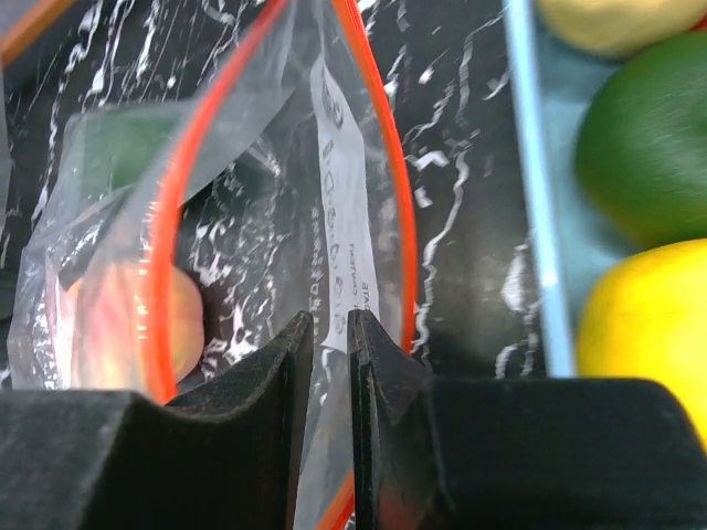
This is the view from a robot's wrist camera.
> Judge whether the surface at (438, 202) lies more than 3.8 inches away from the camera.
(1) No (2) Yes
2
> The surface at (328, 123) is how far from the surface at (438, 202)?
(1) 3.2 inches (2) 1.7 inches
1
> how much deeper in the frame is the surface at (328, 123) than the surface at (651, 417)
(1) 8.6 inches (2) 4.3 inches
1
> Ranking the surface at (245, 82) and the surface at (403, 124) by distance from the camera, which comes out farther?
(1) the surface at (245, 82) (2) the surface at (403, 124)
1
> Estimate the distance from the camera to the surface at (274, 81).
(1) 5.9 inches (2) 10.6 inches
2
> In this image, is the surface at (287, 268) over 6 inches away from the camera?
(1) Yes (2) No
1
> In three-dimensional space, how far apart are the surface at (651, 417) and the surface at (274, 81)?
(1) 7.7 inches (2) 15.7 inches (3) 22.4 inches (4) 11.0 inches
4
